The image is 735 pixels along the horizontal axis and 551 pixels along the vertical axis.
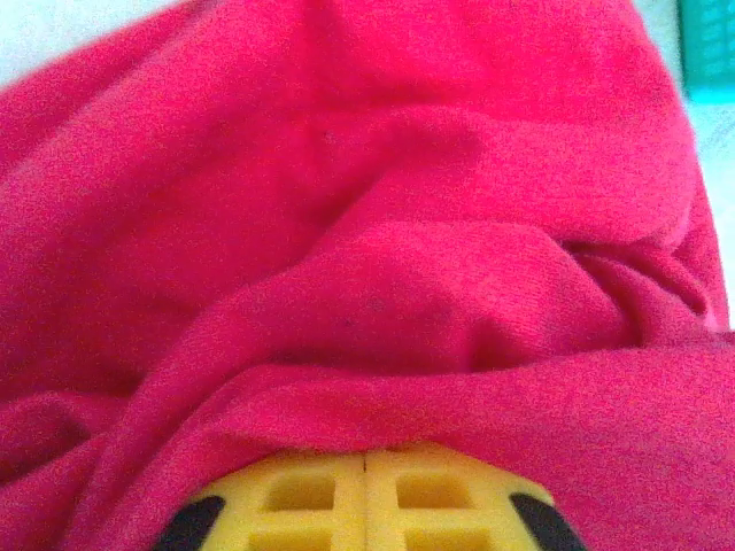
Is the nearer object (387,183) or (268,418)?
(268,418)

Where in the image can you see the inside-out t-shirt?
(379, 230)

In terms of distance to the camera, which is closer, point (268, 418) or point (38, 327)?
point (268, 418)

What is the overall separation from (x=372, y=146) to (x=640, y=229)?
0.068m

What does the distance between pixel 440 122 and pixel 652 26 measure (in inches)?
10.36

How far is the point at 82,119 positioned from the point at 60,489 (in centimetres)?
7.1

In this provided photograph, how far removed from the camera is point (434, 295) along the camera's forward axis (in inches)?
3.12

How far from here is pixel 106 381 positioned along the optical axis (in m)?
0.101

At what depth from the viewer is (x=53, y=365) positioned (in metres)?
0.098

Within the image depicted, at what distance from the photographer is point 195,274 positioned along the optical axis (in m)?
0.107

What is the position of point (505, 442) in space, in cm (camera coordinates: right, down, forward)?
(2.3, 2.7, 7.2)

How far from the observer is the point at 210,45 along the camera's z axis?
10.1 centimetres

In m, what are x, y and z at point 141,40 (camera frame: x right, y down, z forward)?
(-0.052, -0.056, 0.105)

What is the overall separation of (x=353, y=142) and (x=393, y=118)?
0.012 meters

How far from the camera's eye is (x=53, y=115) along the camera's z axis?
98 mm

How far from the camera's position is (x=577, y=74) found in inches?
4.66

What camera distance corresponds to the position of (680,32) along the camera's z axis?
29.5cm
